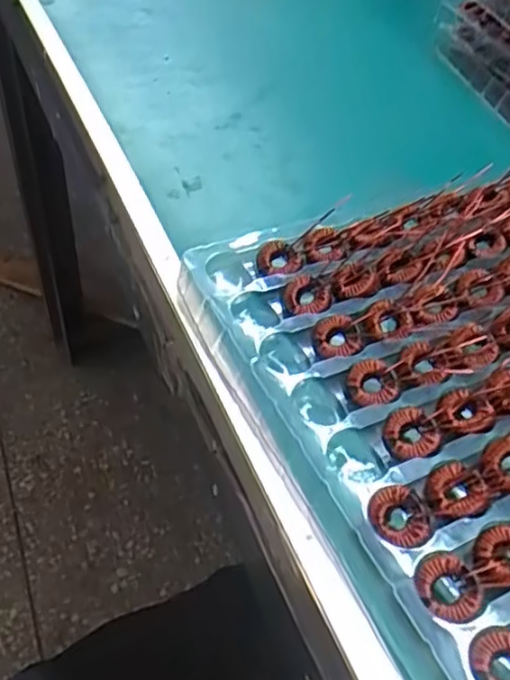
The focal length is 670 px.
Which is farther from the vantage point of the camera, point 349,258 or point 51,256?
point 51,256

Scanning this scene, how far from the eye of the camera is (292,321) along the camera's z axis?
1.239 feet

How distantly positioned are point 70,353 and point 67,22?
0.72 meters

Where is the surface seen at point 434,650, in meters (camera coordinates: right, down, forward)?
(0.070, 0.121, 0.271)

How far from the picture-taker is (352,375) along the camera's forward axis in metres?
0.35

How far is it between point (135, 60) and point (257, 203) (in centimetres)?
23.6

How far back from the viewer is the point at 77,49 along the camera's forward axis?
0.60m

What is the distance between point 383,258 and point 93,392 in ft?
2.96

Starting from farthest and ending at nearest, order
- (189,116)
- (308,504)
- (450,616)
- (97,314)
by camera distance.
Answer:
(97,314) > (189,116) > (308,504) > (450,616)

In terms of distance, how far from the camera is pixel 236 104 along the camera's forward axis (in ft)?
1.83

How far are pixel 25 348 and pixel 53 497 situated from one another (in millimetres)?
320

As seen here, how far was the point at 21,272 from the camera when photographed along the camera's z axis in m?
1.35

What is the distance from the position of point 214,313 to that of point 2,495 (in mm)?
839

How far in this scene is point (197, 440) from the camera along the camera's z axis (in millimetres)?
1149

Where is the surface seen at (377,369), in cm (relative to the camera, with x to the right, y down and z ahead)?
(6.4, 1.5, 35.8)

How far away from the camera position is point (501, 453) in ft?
1.08

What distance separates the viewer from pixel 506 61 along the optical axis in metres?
0.60

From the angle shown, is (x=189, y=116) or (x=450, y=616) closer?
(x=450, y=616)

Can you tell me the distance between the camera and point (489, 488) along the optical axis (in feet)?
1.04

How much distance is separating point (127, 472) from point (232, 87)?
73.5 centimetres

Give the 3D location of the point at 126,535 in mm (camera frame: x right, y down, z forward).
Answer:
(-204, 308, 1053)

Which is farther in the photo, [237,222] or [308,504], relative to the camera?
[237,222]

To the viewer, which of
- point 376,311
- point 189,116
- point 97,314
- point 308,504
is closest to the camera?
point 308,504
